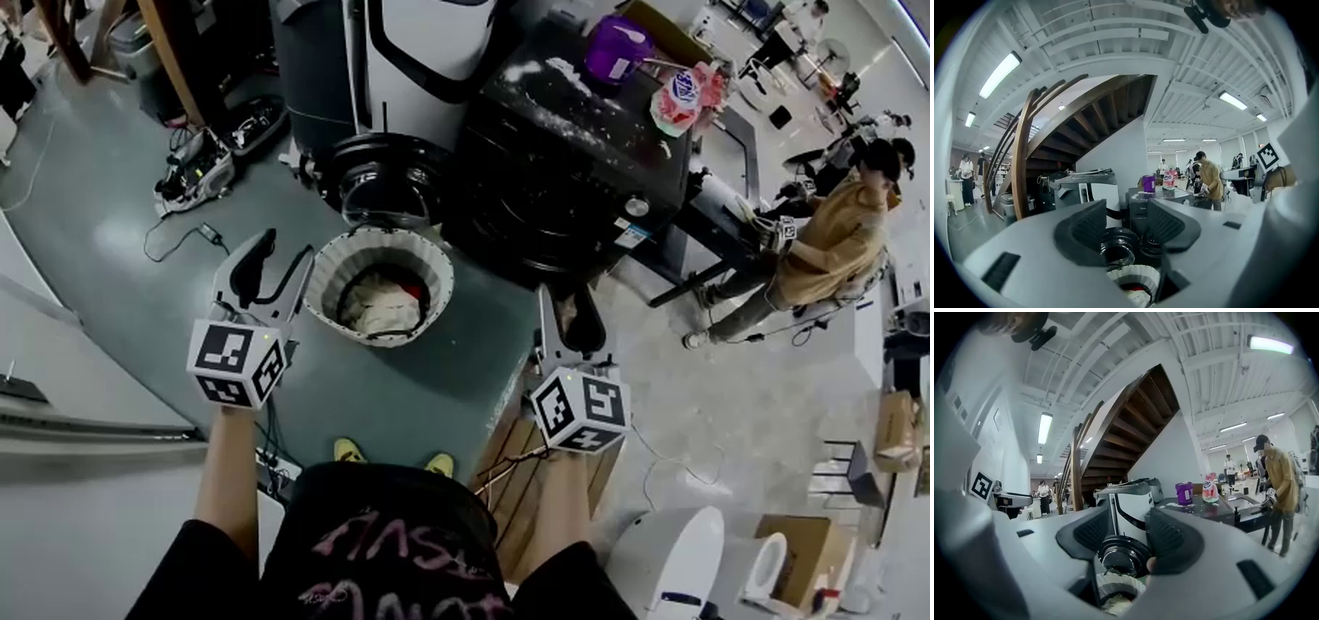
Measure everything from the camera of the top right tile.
Measured from the camera, the farther of the spot at pixel <1060, 200> and the spot at pixel <1119, 127> is the spot at pixel <1119, 127>.
The camera's distance to the spot at pixel <1202, 116> is greater than its distance to the spot at pixel <1062, 106> by 1.35 m.
The estimated depth of the spot at pixel <1183, 106> from the camera is 1.96 m.
Out of the spot at pixel <1179, 105> and the spot at pixel <1148, 73>, closest to the camera is the spot at pixel <1148, 73>.
